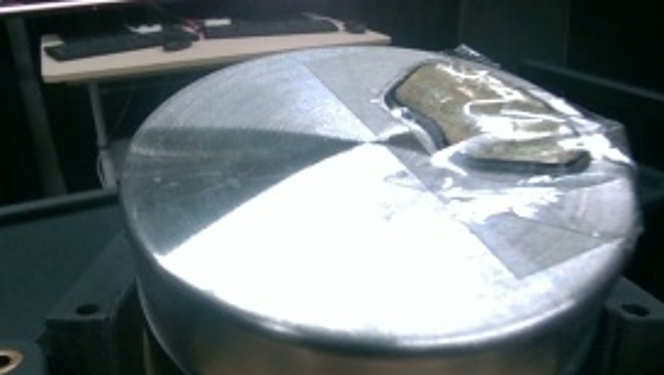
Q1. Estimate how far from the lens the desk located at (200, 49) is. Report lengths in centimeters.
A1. 161.2

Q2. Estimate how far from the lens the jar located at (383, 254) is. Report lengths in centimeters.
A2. 5.9

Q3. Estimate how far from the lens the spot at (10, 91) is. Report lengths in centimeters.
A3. 174.4

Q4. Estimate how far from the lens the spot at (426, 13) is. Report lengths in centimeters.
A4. 252.0

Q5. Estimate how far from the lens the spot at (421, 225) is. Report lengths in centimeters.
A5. 6.3

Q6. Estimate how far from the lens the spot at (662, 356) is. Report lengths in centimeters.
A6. 7.5

